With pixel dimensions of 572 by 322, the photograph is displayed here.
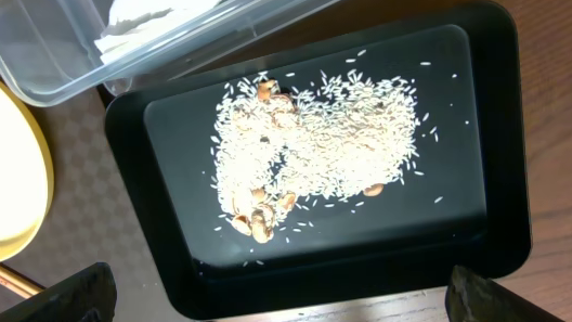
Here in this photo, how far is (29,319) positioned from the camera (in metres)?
0.06

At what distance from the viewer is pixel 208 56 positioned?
0.26 metres

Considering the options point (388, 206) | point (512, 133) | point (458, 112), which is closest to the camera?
point (512, 133)

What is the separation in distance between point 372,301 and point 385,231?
0.234 ft

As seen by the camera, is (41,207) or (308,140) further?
(41,207)

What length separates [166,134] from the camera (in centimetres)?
28.1

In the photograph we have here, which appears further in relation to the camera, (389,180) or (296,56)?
(389,180)

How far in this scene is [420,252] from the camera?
28.9 centimetres

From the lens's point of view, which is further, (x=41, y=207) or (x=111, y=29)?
(x=41, y=207)

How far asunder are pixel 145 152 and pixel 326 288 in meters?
0.18

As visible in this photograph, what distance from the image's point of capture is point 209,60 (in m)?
0.26

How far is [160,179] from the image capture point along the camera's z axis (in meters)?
0.29

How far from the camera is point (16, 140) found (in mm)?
292

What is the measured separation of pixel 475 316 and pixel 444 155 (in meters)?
0.21

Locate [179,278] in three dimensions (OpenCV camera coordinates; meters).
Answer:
(-0.090, 0.099, 0.293)

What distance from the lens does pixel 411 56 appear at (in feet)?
0.82

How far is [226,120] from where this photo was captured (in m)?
0.27

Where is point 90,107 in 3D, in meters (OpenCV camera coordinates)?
(-0.159, -0.043, 0.280)

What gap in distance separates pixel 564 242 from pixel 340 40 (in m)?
0.24

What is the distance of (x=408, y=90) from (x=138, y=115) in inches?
8.10

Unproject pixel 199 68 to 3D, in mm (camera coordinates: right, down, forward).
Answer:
(-65, -70, 266)

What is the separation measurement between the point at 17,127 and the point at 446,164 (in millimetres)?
351

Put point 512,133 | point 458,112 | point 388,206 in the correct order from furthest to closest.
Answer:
point 388,206
point 458,112
point 512,133
